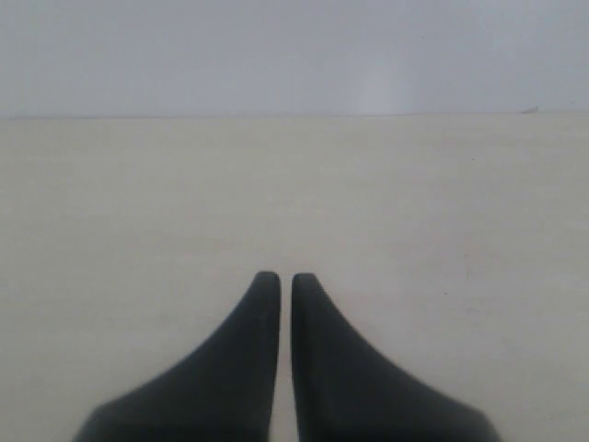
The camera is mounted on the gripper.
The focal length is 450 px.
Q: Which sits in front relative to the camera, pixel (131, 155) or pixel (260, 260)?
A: Pixel (260, 260)
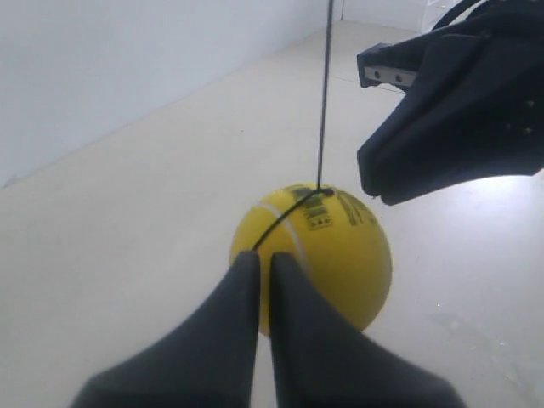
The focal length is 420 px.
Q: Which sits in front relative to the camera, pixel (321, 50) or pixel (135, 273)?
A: Pixel (135, 273)
